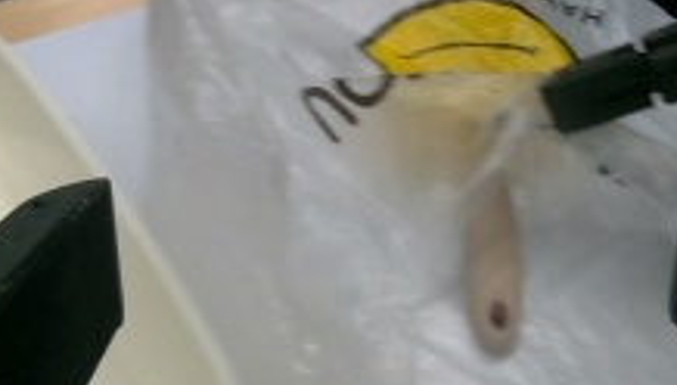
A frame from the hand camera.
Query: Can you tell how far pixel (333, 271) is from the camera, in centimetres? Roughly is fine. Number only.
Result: 29
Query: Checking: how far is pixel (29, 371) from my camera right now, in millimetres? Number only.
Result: 75
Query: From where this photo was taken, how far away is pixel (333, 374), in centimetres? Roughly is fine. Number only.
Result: 26
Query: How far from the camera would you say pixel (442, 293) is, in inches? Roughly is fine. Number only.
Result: 11
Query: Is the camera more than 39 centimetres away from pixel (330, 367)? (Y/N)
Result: N.
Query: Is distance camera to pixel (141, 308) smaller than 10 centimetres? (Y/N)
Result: N.
